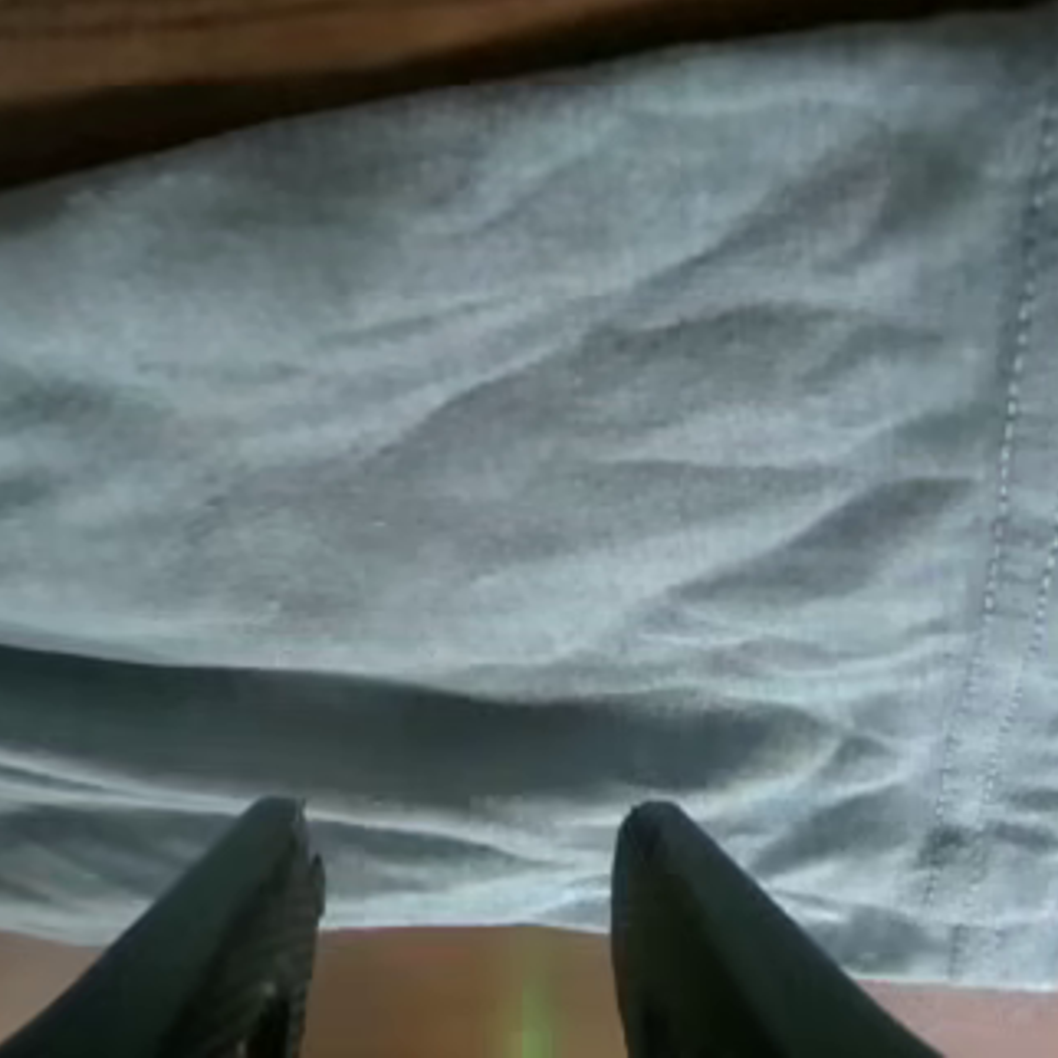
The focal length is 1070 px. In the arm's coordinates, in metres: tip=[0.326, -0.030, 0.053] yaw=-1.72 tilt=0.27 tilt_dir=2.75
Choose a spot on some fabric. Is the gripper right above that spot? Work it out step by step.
Fabric: at (494, 461)
Where the gripper would land: (490, 468)
Gap right in the image: about 0.001 m
Gap up in the image: about 0.001 m
Image right, in the arm's axes = (cos(yaw), sin(yaw)) = (cos(-1.72), sin(-1.72)) = (-0.149, -0.989)
Image up, in the arm's axes = (-sin(yaw), cos(yaw)) = (0.989, -0.149)
Move = gap right * image right + gap up * image up = 0.001 * (-0.149, -0.989) + 0.001 * (0.989, -0.149) = (0.001, -0.001) m
Goal = tip + move = (0.326, -0.030) + (0.001, -0.001) = (0.327, -0.031) m
Length of the move = sqrt(0.001^2 + (-0.001)^2) = 0.001 m
Lined up (within 0.02 m)? 0.001 < 0.02, so yes
